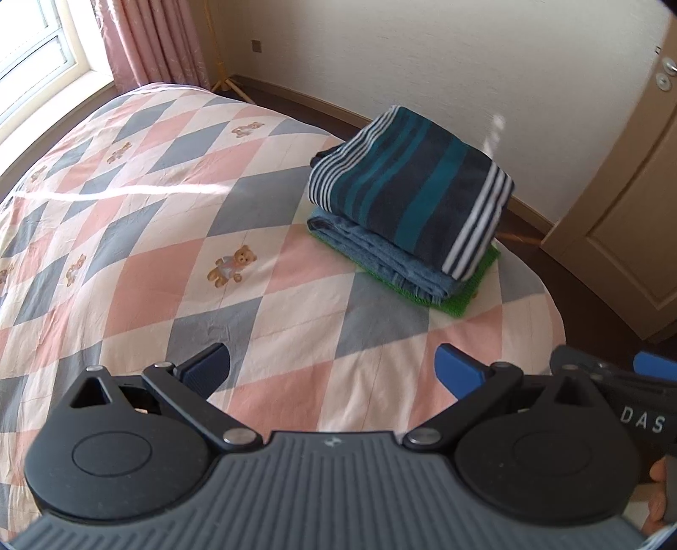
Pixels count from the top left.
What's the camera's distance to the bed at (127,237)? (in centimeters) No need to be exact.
About 47 centimeters.
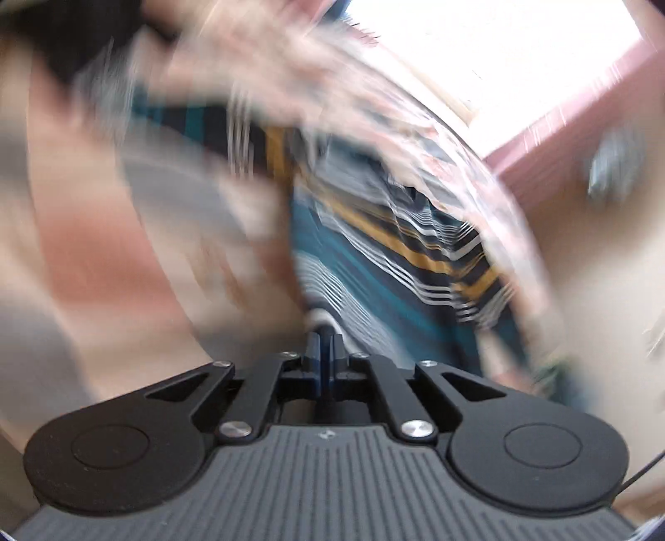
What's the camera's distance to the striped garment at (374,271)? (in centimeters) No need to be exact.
About 42 centimeters.
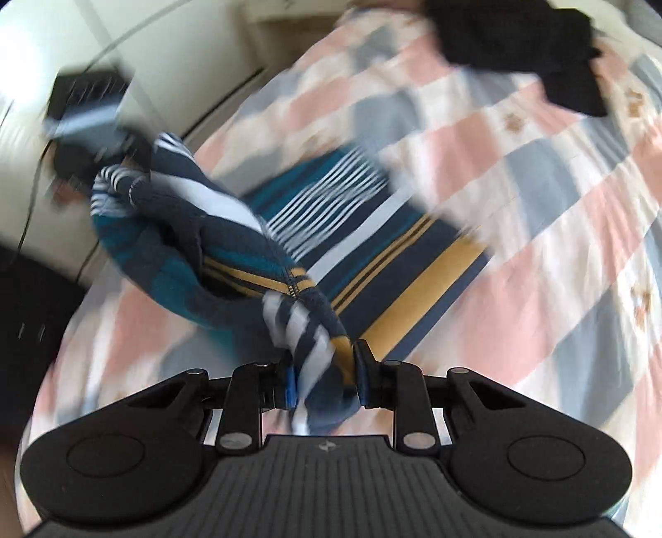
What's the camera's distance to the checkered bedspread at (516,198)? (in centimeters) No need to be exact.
About 34 centimeters.
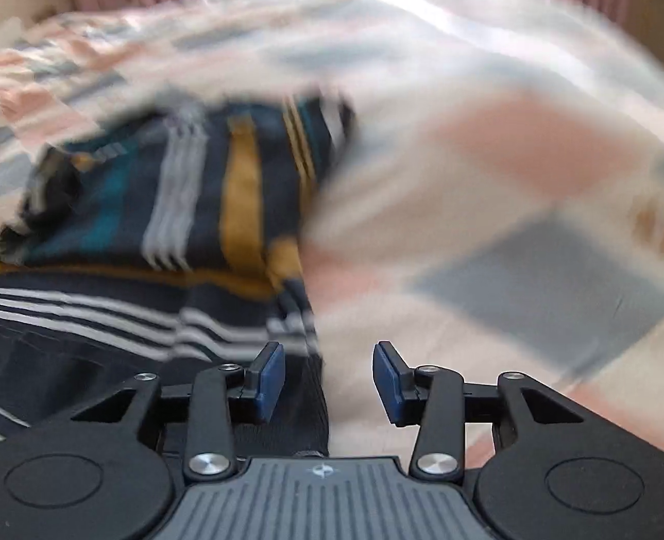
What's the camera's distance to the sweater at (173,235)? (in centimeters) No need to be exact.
About 29 centimeters.
